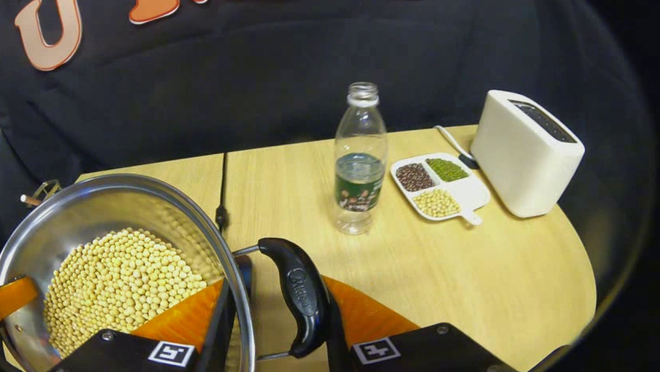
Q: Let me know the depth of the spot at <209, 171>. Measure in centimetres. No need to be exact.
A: Its depth is about 45cm.
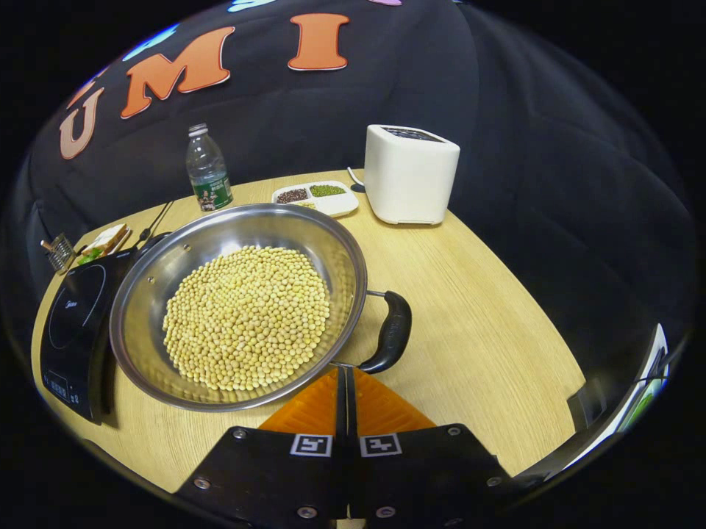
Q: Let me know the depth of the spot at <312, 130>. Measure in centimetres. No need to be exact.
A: Its depth is about 55cm.
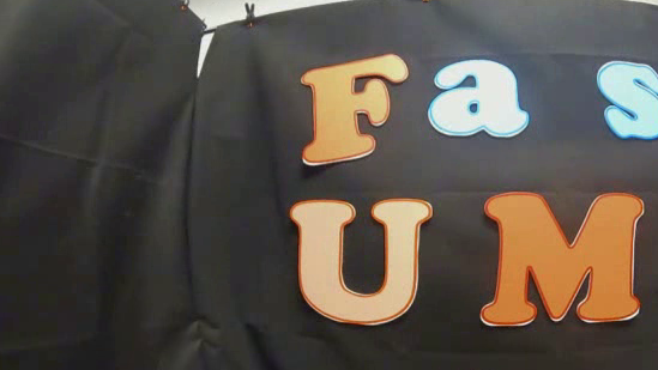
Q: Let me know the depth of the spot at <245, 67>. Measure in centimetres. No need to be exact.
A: Its depth is about 109cm.
